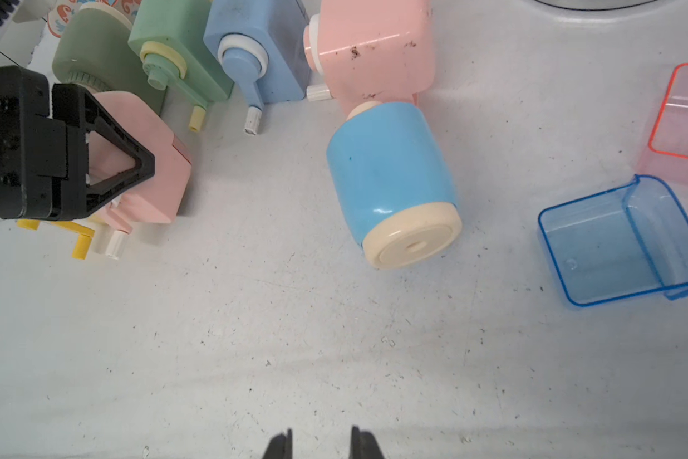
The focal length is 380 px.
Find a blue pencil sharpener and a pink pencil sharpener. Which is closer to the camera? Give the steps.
Blue pencil sharpener: pixel (256, 23), depth ≈ 25.1 cm
Pink pencil sharpener: pixel (367, 39), depth ≈ 21.1 cm
Comparison: 21.1 < 25.1
Answer: pink pencil sharpener
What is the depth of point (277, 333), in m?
0.261
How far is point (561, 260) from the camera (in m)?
0.213
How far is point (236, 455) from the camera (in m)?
0.246
